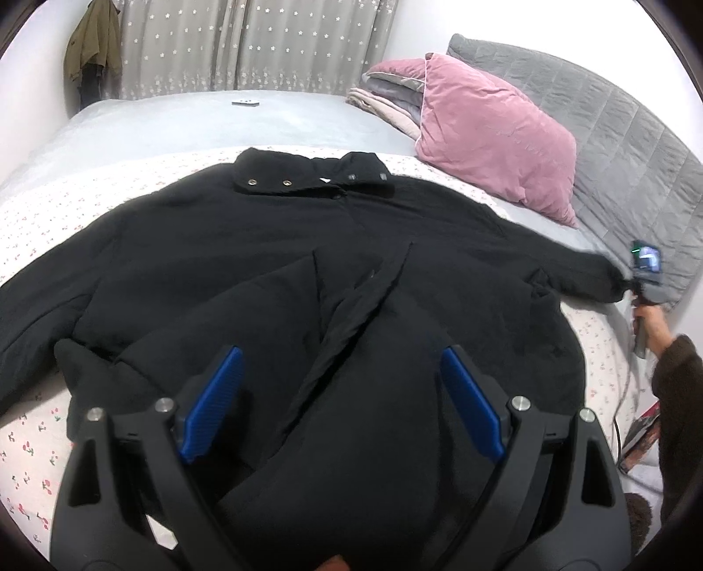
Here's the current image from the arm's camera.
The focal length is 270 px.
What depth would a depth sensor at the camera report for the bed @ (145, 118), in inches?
approximately 22.9in

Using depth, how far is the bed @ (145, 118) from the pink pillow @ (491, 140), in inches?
approximately 40.7in

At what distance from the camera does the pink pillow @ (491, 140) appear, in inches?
approximately 21.6in

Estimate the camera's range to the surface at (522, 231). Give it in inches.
approximately 14.3in

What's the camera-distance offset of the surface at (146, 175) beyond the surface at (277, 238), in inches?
approximately 3.5in

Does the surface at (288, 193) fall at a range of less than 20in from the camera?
yes

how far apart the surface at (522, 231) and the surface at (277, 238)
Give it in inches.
approximately 14.6in

